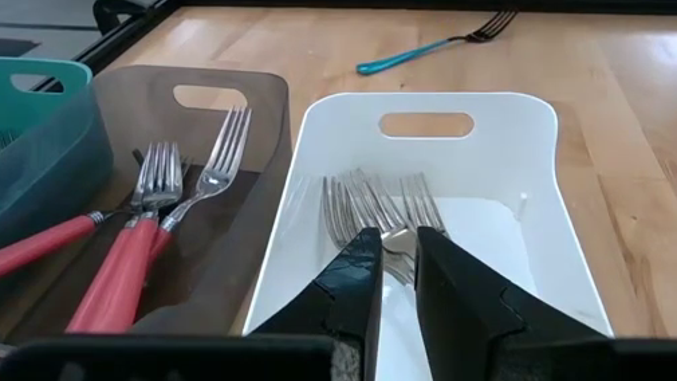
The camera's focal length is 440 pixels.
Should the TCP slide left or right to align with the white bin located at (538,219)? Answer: right
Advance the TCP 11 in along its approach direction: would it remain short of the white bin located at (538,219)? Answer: no
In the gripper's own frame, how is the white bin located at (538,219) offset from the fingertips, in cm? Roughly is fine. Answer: 10 cm to the right, 5 cm down, 13 cm forward
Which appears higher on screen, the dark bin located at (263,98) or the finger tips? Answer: the dark bin located at (263,98)
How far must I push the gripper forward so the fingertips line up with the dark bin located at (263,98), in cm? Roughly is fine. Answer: about 19 cm
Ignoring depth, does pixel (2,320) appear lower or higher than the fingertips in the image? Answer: lower
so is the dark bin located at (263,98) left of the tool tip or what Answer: yes
